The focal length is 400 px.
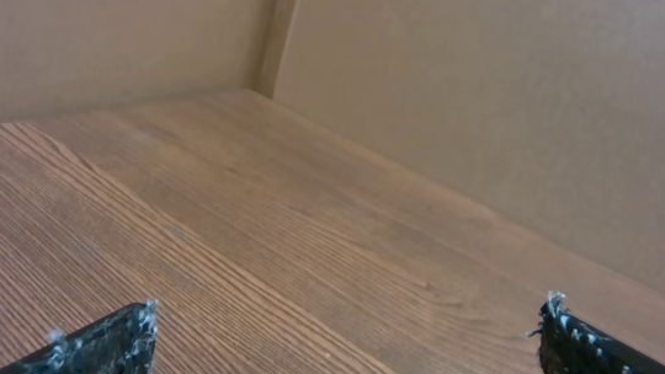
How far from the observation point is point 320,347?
0.306 metres

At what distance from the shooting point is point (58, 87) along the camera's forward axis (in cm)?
52.0

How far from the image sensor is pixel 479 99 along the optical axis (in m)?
0.566

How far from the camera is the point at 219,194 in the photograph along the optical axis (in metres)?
0.447

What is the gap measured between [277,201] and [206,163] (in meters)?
0.108

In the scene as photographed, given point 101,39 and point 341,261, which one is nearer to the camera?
point 341,261

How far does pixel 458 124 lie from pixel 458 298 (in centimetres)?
29.0

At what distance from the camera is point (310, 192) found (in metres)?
0.503

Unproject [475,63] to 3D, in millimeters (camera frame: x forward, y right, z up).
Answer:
(555, 203, 175)

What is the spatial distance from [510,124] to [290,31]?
1.303 feet

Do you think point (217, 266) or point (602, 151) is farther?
point (602, 151)

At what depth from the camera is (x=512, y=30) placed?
520mm

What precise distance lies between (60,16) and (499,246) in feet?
1.983

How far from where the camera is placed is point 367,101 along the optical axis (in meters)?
0.656

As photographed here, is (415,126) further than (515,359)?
Yes

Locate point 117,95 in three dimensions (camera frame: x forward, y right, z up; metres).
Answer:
(0.584, -0.306, 0.131)

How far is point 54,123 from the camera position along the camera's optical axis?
1.603 feet

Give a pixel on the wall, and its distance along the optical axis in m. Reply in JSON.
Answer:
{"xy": [281, 27], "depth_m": 0.700}
